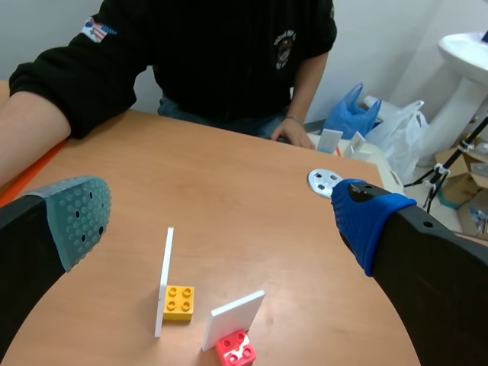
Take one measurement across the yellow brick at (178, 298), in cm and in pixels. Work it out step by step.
True size ≈ 3.6 cm
Opposite edges: (177, 320), (179, 286)
Size in the image = √((179 - 177)² + (320 - 286)²) = 34 px
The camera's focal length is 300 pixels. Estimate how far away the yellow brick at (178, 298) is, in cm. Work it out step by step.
Distance from the camera = focal length · true size / size in the image = 300 · 3.6 / 34 = 31.8 cm
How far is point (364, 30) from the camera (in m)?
1.702
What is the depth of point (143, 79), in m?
1.052
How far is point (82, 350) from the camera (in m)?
0.300
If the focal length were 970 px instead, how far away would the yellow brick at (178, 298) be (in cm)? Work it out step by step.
Distance from the camera = focal length · true size / size in the image = 970 · 3.6 / 34 = 102.7 cm
